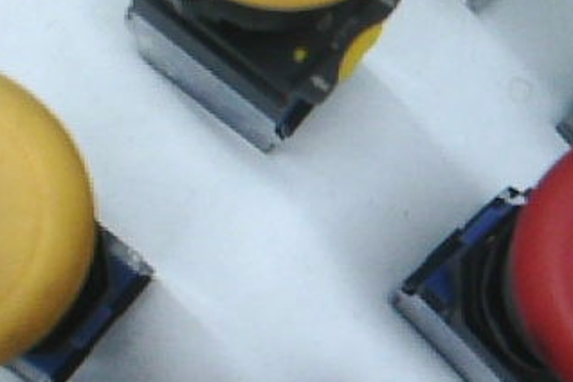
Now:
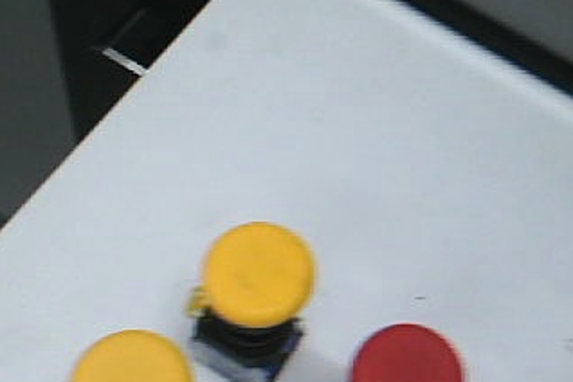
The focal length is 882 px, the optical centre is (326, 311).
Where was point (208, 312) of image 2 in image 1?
out of view
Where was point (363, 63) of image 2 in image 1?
out of view
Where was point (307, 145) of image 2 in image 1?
out of view
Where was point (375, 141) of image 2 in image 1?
out of view
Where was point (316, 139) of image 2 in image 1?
out of view
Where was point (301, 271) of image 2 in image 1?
out of view
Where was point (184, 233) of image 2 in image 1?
out of view
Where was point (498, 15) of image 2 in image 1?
out of view
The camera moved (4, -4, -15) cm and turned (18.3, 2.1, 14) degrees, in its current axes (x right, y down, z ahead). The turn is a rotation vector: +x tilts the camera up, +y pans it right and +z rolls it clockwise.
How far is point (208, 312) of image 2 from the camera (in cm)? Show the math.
In image 1: out of view, so can't triangulate
Depth by eye ≈ 32.0 cm
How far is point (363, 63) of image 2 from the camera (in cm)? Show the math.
In image 1: out of view, so can't triangulate
Depth by eye ≈ 42.0 cm
